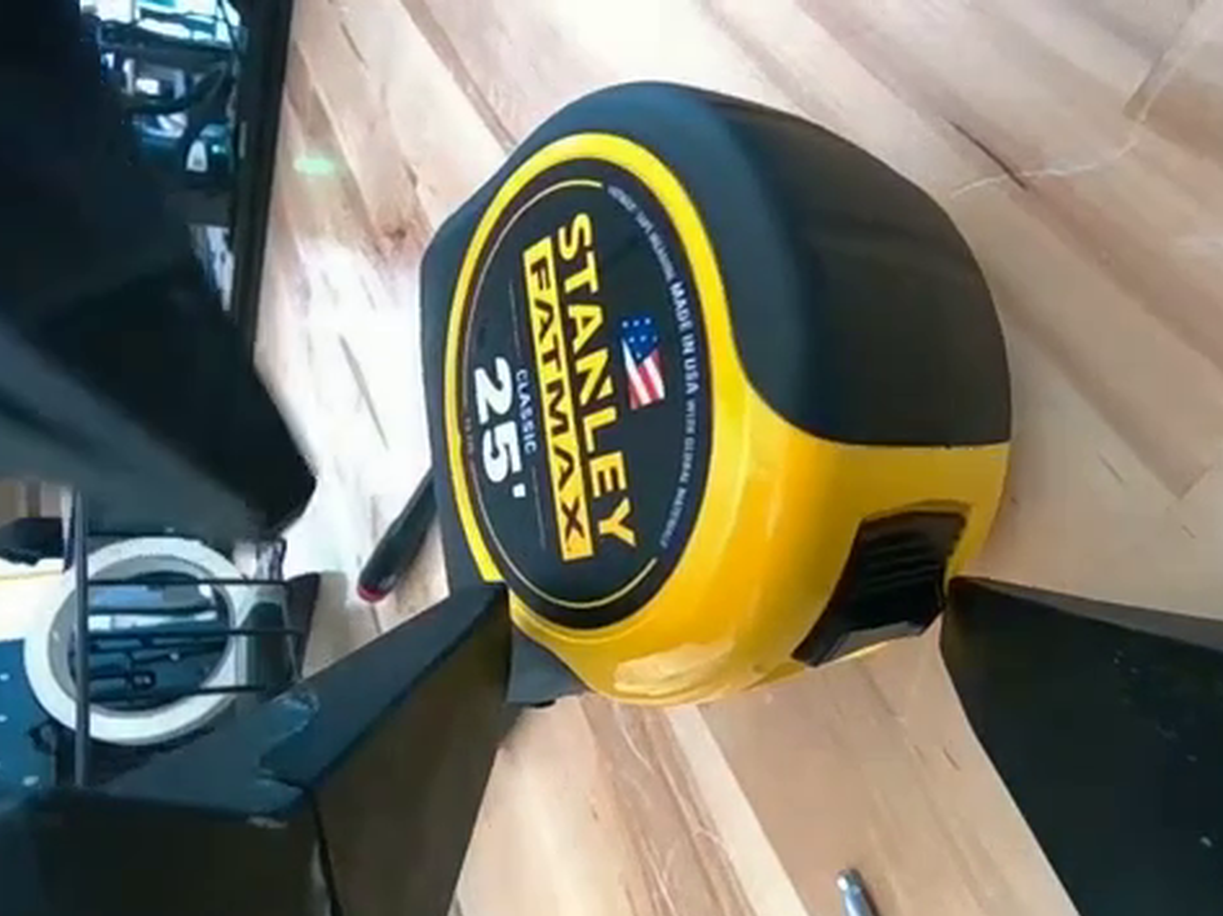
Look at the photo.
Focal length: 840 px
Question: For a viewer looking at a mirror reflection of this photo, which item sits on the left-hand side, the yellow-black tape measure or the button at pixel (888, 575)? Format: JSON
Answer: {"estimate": "the button"}

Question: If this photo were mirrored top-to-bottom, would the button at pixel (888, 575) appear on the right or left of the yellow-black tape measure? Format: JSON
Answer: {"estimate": "right"}

